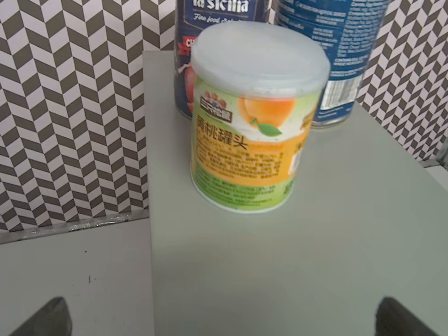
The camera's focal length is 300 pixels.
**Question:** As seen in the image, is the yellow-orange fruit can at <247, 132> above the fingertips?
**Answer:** yes

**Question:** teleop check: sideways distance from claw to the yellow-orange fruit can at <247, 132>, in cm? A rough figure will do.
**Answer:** right 2 cm

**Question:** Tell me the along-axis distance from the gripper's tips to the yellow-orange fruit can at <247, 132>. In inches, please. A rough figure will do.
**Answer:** 3 in

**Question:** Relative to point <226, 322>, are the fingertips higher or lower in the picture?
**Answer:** higher

